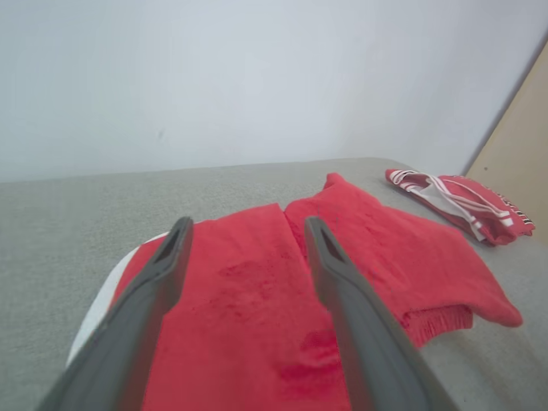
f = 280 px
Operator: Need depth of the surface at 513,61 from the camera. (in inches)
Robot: 36.9in
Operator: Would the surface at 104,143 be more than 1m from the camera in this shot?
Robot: no
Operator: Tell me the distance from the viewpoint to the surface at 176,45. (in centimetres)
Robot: 41.6cm
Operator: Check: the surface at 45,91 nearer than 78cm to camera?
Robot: yes
